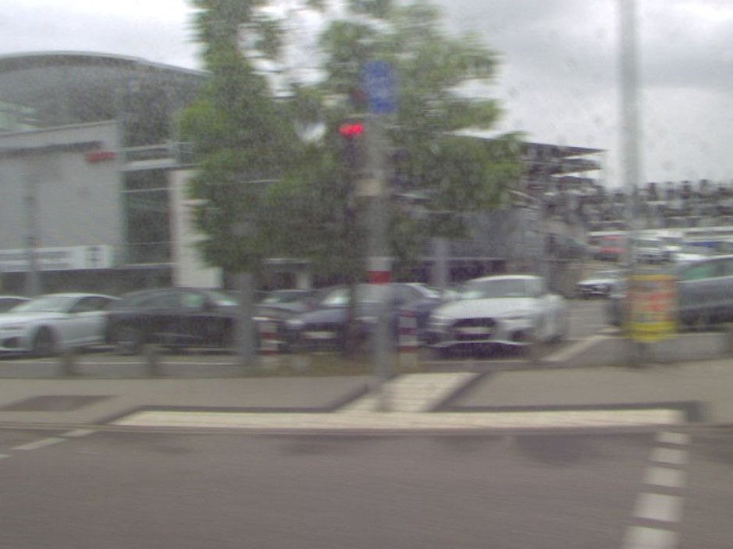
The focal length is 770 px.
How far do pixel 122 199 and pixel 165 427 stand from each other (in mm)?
29801

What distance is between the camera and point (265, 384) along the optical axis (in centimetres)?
1060

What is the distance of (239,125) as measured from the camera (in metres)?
10.5

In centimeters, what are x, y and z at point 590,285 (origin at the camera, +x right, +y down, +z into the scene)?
(1290, 60, 4295)

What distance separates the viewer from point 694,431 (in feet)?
22.7

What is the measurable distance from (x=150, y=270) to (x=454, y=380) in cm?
2818

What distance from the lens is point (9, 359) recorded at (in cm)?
1705

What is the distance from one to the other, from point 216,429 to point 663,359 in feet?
21.9

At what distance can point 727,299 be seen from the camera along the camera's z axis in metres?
16.0

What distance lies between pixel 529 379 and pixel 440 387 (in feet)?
4.01

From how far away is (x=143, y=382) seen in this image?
447 inches

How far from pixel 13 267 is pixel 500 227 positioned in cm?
2967

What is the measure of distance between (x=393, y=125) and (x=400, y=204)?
163 centimetres

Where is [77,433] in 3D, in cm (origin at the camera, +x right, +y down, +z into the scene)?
(-296, 159, 826)

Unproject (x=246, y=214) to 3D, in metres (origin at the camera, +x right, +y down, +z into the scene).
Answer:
(-1.73, -0.85, 11.50)

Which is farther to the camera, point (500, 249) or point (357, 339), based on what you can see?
point (500, 249)

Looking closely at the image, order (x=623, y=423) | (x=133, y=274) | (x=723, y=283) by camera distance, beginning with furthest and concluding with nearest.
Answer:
1. (x=133, y=274)
2. (x=723, y=283)
3. (x=623, y=423)

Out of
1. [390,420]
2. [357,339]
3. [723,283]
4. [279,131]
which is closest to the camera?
[390,420]

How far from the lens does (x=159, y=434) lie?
26.3ft

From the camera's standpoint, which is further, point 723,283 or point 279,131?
point 723,283

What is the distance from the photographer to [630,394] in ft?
28.1

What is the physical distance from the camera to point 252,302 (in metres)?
13.8

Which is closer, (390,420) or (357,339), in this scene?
(390,420)
